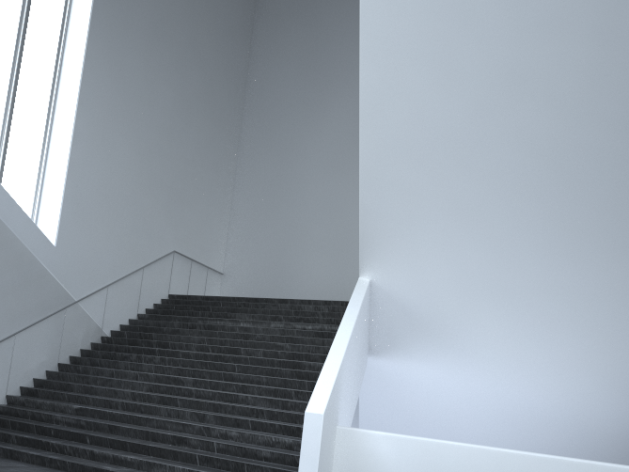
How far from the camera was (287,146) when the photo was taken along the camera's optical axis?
23.7 metres

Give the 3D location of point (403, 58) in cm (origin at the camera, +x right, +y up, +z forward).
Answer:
(123, 245, 1183)

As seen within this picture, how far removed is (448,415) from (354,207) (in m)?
7.10

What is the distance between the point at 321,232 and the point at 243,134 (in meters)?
4.26

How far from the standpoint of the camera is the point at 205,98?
22.2m

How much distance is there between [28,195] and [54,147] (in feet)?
3.58

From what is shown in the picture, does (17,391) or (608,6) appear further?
(17,391)

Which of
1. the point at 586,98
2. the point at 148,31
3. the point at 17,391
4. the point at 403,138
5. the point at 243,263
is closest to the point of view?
the point at 586,98

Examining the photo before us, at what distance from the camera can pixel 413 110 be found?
12310 millimetres

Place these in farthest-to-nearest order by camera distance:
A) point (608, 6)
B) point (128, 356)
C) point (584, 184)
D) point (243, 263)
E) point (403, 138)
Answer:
point (243, 263) → point (128, 356) → point (403, 138) → point (584, 184) → point (608, 6)

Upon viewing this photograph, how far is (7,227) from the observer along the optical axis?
46.7 ft

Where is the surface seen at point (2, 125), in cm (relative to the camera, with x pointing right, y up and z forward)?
(-565, 200, 1489)

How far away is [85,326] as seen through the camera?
16830 mm

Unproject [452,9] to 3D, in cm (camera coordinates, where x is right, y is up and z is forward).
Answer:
(174, 286, 1089)

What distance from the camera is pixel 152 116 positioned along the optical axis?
1932cm

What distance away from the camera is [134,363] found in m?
15.3

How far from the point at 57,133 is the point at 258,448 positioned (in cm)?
824

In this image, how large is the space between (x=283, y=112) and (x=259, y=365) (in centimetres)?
1095

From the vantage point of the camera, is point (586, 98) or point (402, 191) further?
point (402, 191)

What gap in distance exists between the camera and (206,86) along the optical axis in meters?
22.2

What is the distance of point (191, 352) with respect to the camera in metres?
15.6

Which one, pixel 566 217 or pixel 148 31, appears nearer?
pixel 566 217

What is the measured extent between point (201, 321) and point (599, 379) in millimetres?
8315
